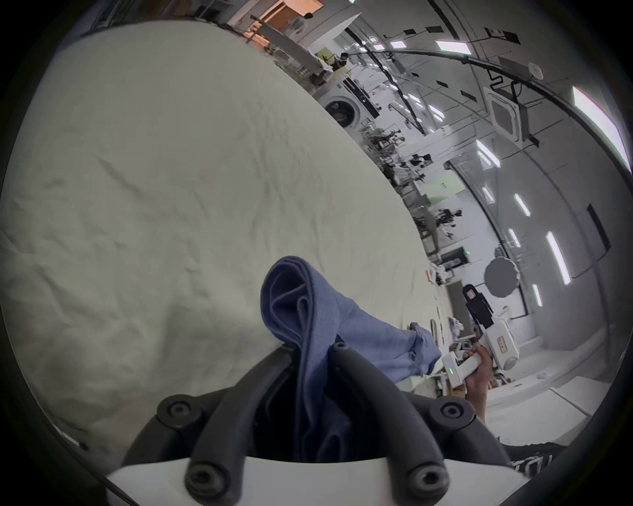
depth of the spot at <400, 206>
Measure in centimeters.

114.0

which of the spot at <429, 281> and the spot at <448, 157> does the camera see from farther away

spot at <448, 157>

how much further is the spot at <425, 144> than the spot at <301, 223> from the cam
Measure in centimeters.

540.2

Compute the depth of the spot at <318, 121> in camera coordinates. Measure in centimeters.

58.7

